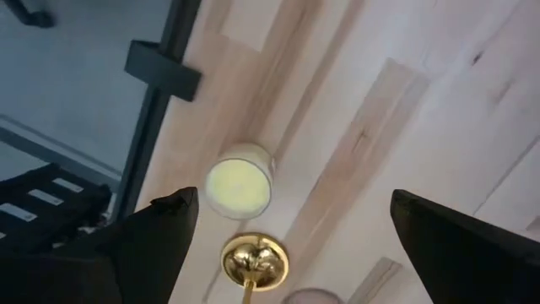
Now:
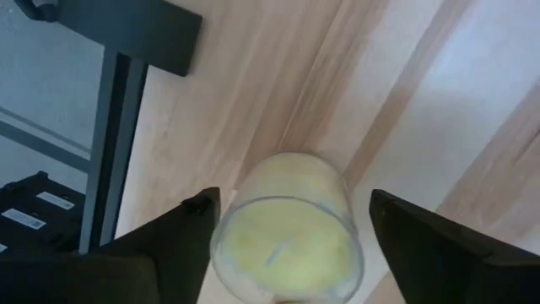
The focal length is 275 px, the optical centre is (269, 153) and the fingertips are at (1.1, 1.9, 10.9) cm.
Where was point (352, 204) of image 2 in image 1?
[275, 176]
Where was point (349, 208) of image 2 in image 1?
[272, 178]
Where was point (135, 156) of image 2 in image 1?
[157, 147]
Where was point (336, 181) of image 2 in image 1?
[267, 161]
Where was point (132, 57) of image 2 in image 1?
[163, 91]
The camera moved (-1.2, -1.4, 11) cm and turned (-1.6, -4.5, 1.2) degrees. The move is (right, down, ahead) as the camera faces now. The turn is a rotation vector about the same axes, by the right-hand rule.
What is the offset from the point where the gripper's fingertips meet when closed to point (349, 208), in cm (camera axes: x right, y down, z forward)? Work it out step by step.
Same point in image 1: (272, 178)
Lens distortion: small
Corrected for the turn = (272, 178) rotated by (1.6, 4.5, -1.2) degrees = (294, 170)
Shift in x = 294 − 349 = -55 px
Pixels from centre = 294 − 269 = 25 px
Depth = (focal length × move right − pixels from centre × move ahead) / shift = (275 × (-1.2) − 25 × 11) / (-55) = (-330 − 275) / (-55) = -605 / (-55) = 11.0 cm
Right of the camera = (x − centre x) × depth / focal length = (349 − 269) × 11.0 / 275 = 3.2 cm
Down from the camera = (y − centre y) × depth / focal length = (208 − 153) × 11.0 / 275 = 2.2 cm
From the fingertips = (right, down, depth) − fingertips = (3.2, 2.2, 11.0) − (1.1, 1.9, 10.9) = (2.1, 0.3, 0.1) cm
Between the fingers? maybe
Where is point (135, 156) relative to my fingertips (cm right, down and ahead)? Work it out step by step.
Same point in image 1: (157, 147)
Lens distortion: small
Corrected for the turn = (157, 147) rotated by (1.6, 4.5, -1.2) degrees = (181, 142)
Shift in x = 181 − 135 = 46 px
Pixels from centre = 181 − 269 = -88 px
Depth = (focal length × move right − pixels from centre × move ahead) / shift = (275 × (-1.2) − (-88) × 11) / 46 = (-330 − (-968)) / 46 = 638 / 46 = 13.9 cm
Right of the camera = (x − centre x) × depth / focal length = (135 − 269) × 13.9 / 275 = -6.8 cm
Down from the camera = (y − centre y) × depth / focal length = (156 − 153) × 13.9 / 275 = 0.2 cm
From the fingertips = (right, down, depth) − fingertips = (-6.8, 0.2, 13.9) − (1.1, 1.9, 10.9) = (-7.9, -1.7, 3.0) cm
Between the fingers? no
